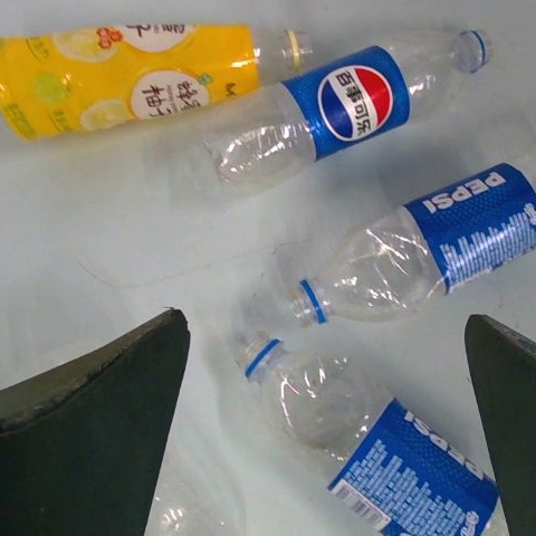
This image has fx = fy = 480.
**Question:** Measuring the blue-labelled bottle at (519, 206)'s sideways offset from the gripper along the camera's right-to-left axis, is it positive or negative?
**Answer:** Negative.

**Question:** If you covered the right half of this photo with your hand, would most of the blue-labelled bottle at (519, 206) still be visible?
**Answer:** No.

